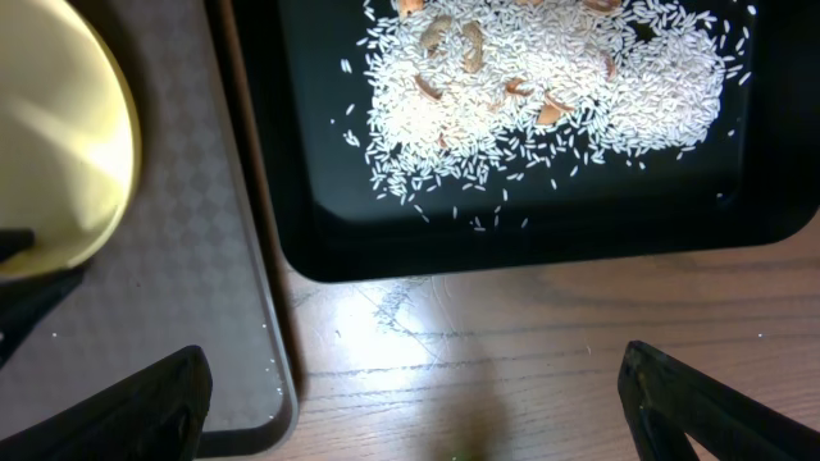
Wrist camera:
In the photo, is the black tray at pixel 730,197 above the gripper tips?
Yes

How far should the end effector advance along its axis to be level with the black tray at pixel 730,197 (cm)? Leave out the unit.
15.5

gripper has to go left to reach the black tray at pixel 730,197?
No

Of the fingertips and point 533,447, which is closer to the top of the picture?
The fingertips

